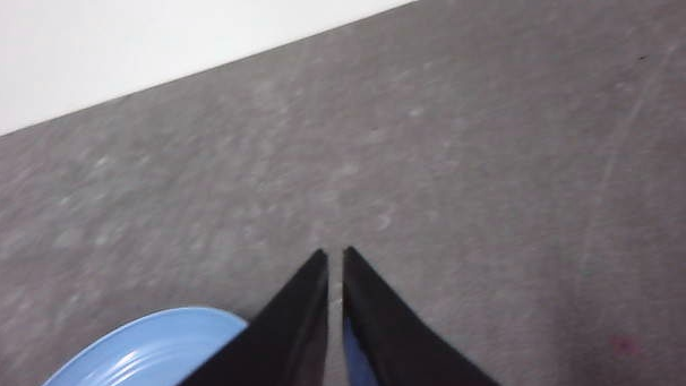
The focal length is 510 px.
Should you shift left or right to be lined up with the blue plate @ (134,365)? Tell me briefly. Left, as far as I can tell.
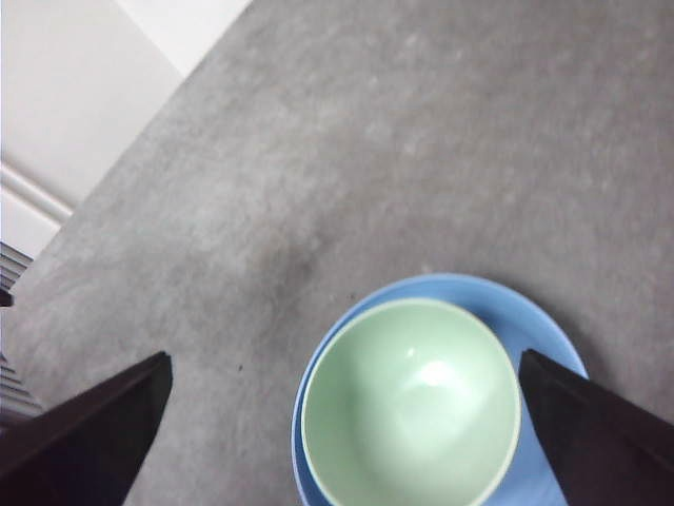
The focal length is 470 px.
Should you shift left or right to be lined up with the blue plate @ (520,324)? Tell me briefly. Right, as far as I can tell.
